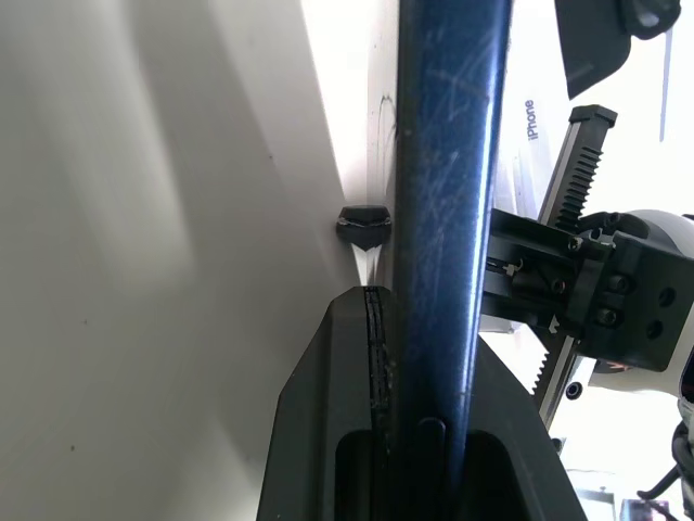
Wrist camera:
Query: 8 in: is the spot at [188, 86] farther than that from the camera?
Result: no
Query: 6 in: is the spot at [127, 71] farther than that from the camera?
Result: no
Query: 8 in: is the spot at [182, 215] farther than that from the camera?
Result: no
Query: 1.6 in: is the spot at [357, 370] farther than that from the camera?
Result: yes
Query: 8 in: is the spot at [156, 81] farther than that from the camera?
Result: no
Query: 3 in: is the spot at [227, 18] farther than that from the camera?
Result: yes
